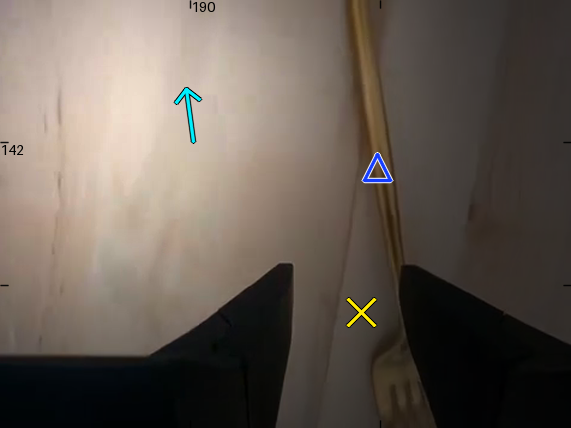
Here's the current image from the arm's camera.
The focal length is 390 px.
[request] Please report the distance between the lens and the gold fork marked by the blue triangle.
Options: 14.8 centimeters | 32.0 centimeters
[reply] 14.8 centimeters
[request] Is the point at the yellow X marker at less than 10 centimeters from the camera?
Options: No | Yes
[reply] No
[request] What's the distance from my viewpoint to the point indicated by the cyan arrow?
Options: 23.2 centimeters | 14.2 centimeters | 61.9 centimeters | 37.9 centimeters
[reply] 14.2 centimeters
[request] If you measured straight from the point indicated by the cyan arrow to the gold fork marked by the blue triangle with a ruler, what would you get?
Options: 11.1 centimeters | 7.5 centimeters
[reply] 7.5 centimeters
